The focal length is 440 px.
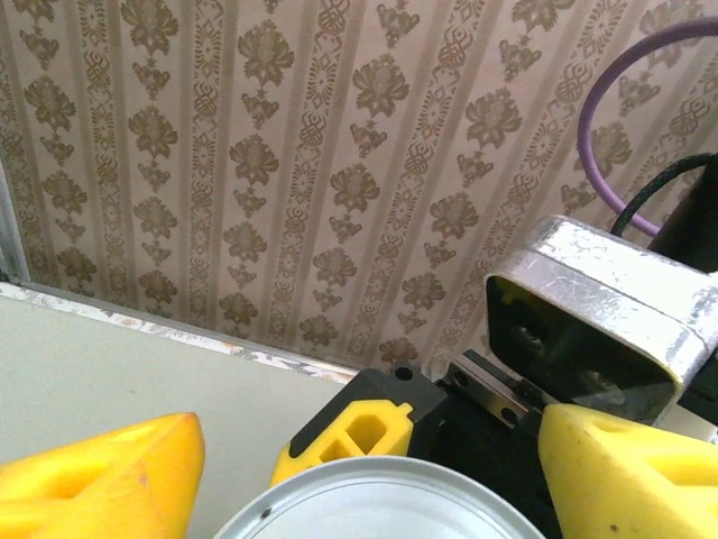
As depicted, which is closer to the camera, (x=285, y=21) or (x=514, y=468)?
(x=514, y=468)

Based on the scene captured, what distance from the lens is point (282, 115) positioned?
55.1 centimetres

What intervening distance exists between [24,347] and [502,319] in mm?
230

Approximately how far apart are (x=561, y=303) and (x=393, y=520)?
0.177 ft

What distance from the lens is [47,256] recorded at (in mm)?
731

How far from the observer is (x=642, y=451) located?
7.0 cm

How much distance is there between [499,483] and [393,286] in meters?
0.536

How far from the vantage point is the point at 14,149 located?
626 millimetres

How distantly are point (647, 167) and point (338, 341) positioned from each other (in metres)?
0.517

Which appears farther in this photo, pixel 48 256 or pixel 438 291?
pixel 48 256

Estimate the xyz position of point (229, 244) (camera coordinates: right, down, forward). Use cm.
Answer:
(-20.5, -4.0, 67.0)

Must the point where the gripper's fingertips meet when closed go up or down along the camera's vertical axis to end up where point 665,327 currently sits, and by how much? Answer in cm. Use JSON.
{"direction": "up", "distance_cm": 2.4}

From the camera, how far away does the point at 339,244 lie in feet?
2.118

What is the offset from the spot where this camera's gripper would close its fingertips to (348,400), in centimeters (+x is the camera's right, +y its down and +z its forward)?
(-0.6, 0.6, 4.2)

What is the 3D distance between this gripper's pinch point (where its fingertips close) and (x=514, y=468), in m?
0.067

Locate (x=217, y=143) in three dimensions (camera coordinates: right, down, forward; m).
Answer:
(-0.195, -0.169, 0.582)

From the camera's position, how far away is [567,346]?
0.101 metres

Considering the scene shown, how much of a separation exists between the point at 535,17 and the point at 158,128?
0.480 meters

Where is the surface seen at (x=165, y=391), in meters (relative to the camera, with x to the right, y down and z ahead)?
(-0.098, 0.060, 0.215)

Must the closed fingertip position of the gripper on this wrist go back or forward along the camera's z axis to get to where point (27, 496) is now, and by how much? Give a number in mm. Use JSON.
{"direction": "back", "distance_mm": 30}

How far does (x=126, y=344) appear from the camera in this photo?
232 mm

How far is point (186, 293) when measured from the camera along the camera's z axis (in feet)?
2.414

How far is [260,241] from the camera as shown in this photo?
2.165 feet

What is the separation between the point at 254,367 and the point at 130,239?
0.554 meters

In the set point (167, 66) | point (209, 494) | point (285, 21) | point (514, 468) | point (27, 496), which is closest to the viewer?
point (27, 496)

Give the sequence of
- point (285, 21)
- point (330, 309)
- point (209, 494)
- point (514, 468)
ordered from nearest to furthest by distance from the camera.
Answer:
point (514, 468)
point (209, 494)
point (285, 21)
point (330, 309)

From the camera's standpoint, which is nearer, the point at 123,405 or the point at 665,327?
the point at 665,327
